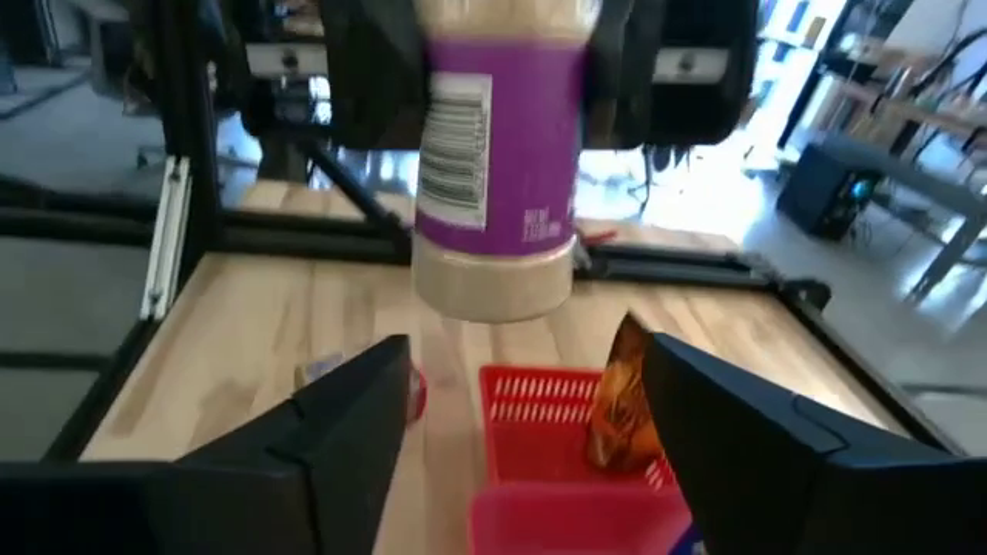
> Is the gripper pointing at the bottle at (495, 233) tightly enough, meaning within 0.01 metres?
No.
> In the camera on the hand, the orange packet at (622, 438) is how much up or down from the gripper center line?
0.196 metres down.
> Which way is the orange packet from the gripper, left or right?
Right.
> From the fingertips, how far forward (along the gripper axis) is the red tray at (535, 398)?
0.258 metres.
> Horizontal and vertical move so the jaws point at the purple label?
0.008 metres to the left; 0.047 metres up.
> In the image seen by the wrist camera, must the arm shift upward or downward to aim at the red tray at (535, 398)?
Down.
